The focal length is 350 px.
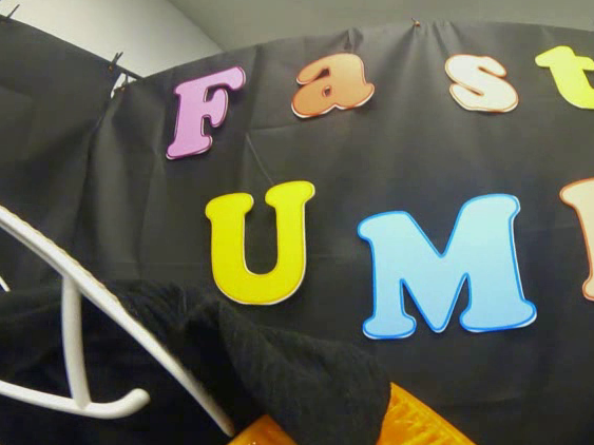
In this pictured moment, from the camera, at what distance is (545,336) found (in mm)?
488

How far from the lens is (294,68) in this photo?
3.164 feet

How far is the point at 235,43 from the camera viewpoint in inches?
98.84

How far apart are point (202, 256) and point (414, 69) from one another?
802 millimetres

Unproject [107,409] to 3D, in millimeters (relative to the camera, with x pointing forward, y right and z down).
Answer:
(131, -107, 108)

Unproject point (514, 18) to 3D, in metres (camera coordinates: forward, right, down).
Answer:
(1.677, 1.512, -1.772)

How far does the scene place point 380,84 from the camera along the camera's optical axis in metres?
0.828

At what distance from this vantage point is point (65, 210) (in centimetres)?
99.8

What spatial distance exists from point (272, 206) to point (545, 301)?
2.127 feet

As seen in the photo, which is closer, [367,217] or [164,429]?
[164,429]

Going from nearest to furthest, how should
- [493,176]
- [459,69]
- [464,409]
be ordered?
1. [464,409]
2. [493,176]
3. [459,69]

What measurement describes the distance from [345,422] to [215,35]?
3.058m

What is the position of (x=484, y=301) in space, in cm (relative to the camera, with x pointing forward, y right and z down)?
(56.4, 35.9, 17.5)

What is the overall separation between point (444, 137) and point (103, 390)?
2.588 ft

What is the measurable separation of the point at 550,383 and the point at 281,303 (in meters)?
0.609

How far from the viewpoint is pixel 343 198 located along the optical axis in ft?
2.456

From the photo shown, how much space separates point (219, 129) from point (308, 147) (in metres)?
0.316

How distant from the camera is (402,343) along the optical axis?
23.87 inches

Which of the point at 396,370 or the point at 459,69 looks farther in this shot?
the point at 459,69

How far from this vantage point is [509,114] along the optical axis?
65.7cm

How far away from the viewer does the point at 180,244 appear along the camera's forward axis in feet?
2.831

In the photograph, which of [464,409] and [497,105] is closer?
[464,409]

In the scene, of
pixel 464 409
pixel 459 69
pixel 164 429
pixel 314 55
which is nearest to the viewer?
pixel 164 429
